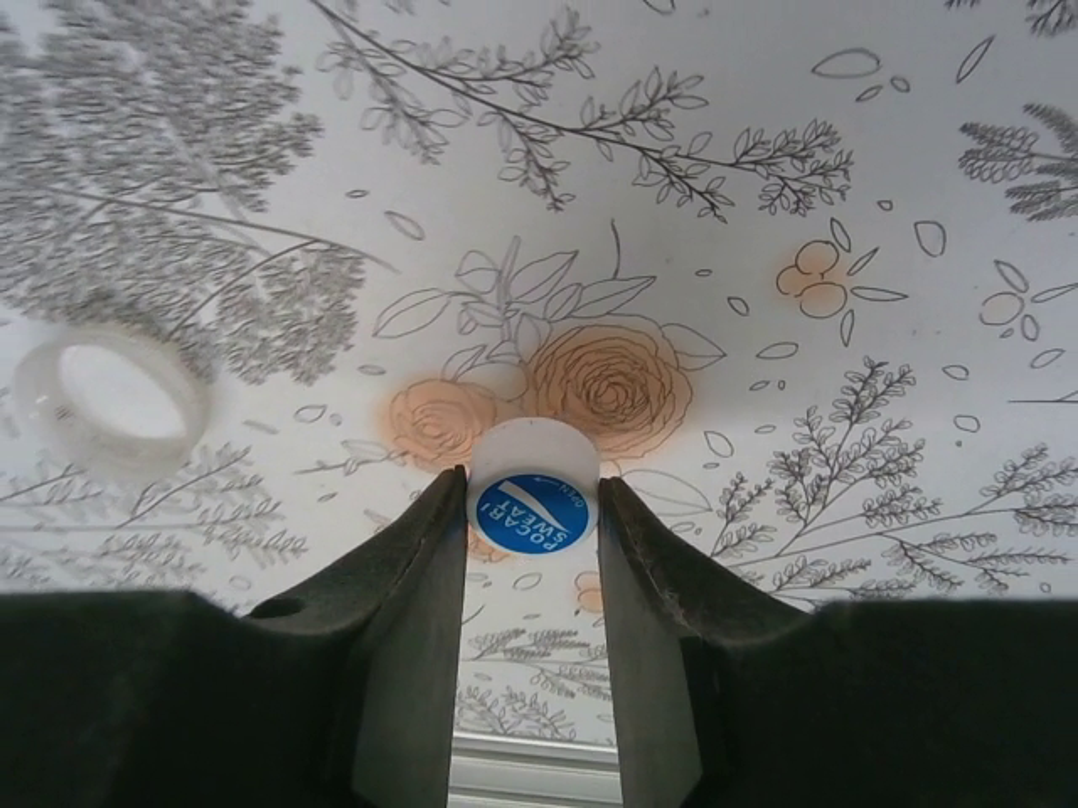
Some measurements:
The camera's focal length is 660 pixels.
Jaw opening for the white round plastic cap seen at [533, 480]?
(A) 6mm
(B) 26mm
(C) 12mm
(B) 26mm
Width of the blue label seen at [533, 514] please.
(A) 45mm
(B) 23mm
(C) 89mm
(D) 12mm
(B) 23mm
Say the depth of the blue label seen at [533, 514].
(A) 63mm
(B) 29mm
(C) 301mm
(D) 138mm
(D) 138mm
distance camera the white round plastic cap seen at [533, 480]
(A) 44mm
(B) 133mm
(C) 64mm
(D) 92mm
(B) 133mm
